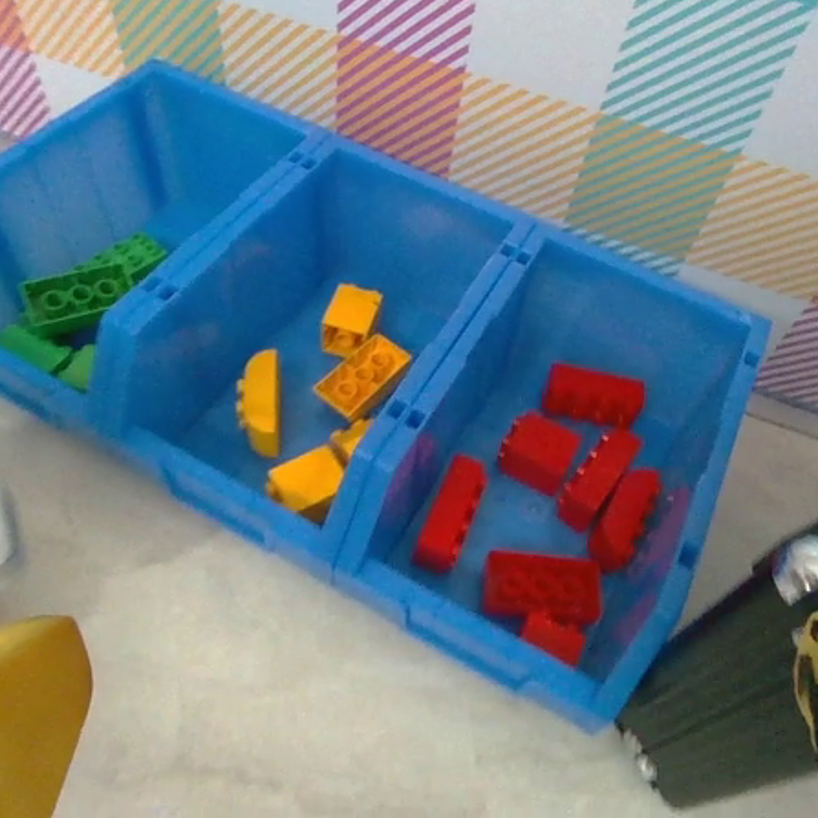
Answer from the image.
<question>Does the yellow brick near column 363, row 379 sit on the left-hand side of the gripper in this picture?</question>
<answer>yes</answer>
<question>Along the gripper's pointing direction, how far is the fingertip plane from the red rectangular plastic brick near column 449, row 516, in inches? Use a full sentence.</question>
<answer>The remaining forward travel before the fingers are even with the red rectangular plastic brick near column 449, row 516 is 10.5 inches.</answer>
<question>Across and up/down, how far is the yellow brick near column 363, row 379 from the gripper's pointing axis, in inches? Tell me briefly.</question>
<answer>The gripper should go 1.9 inches left and 5.4 inches down.</answer>
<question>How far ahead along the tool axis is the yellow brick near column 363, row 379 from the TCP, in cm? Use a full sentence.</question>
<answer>The fingertips would draw even with the yellow brick near column 363, row 379 after a forward move of 36.0 centimeters.</answer>
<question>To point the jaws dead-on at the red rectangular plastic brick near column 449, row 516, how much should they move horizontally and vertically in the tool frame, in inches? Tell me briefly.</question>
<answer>Move the gripper 0.3 inches right and 7.0 inches down.</answer>
